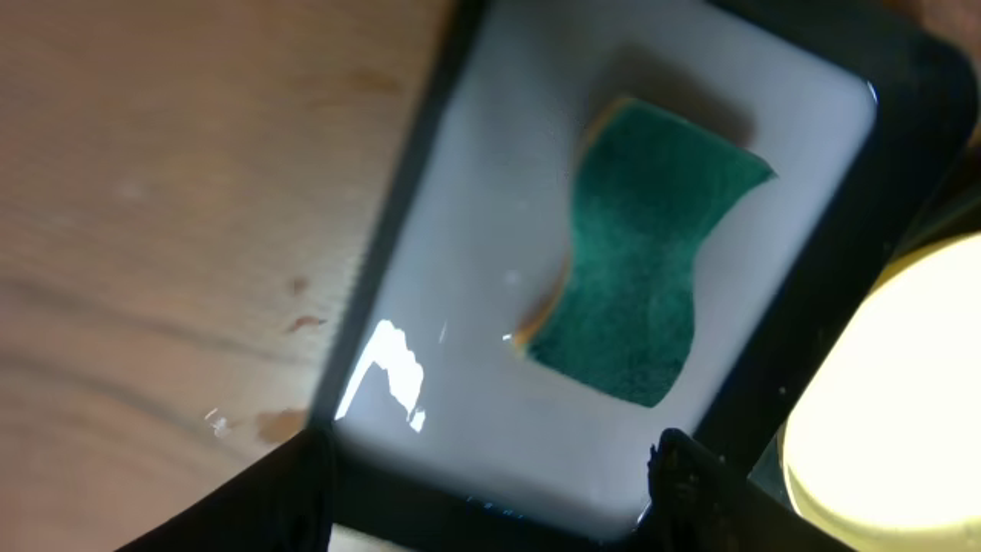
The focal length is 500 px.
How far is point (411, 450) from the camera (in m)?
0.252
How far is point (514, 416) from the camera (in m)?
0.248
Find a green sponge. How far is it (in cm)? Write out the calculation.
Position in the image: (662, 178)
Opposite edges: (575, 377), (693, 126)
Size in pixels = sqrt((693 - 575)^2 + (377 - 126)^2) = 277 px
True size ≈ 10.9 cm
Distance from the camera = focal length * true size / size in pixels = 500 * 10.9 / 277 = 19.7 cm
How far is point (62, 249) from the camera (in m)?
0.222
